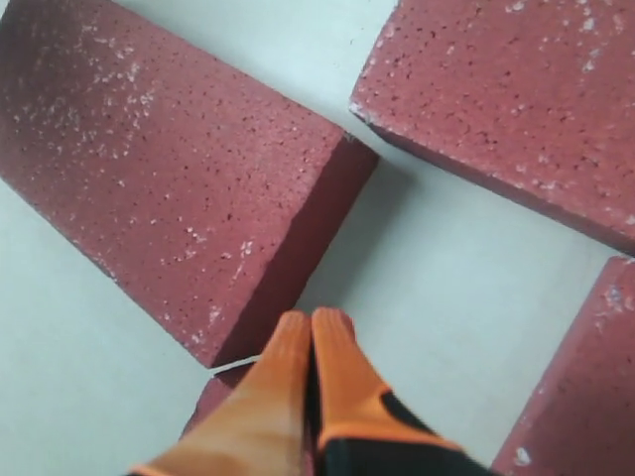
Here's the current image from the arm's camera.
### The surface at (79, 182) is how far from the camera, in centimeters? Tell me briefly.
The range from the camera to the surface at (79, 182) is 24.8cm.

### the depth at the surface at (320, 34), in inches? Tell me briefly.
The surface at (320, 34) lies at roughly 10.1in from the camera.

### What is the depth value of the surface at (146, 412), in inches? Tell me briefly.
The range from the camera to the surface at (146, 412) is 11.0in.

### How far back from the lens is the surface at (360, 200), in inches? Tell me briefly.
The surface at (360, 200) sits 9.4in from the camera.

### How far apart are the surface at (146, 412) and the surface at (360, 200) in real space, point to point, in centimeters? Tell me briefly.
The vector from the surface at (146, 412) to the surface at (360, 200) has a length of 17.2cm.

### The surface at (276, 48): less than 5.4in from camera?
No

